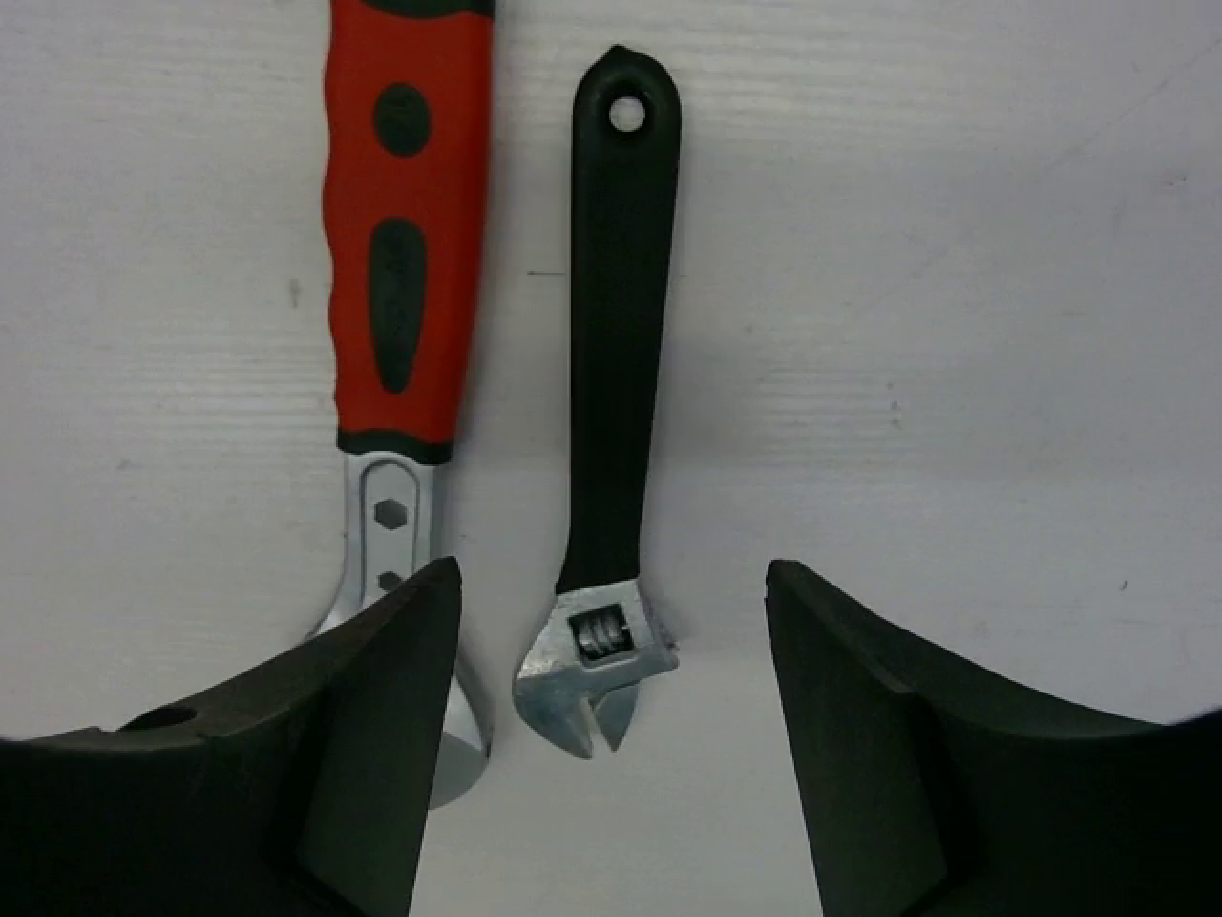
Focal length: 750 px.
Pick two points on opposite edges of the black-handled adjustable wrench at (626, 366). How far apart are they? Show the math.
Physical size: about 19.0 cm
Endpoints: (586, 758), (658, 64)
Size in the image = sqrt((658 - 586)^2 + (758 - 64)^2) = 698 px
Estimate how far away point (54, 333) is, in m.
0.188
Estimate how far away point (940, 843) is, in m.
0.069
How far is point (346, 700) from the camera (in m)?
0.087
